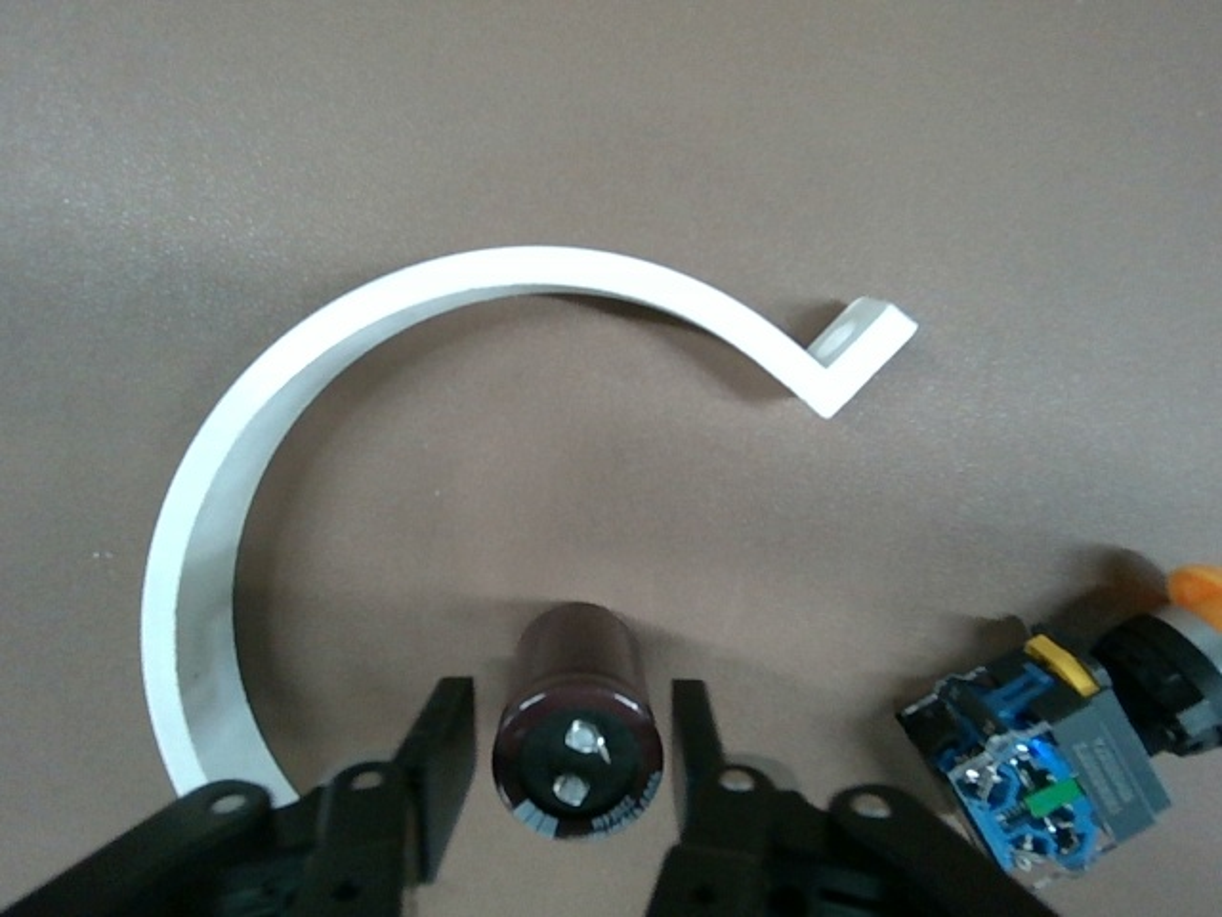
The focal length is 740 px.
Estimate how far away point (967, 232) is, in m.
0.161
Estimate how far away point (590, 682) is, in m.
0.124
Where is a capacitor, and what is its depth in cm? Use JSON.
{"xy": [579, 744], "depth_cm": 12.2}
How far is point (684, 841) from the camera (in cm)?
9.7
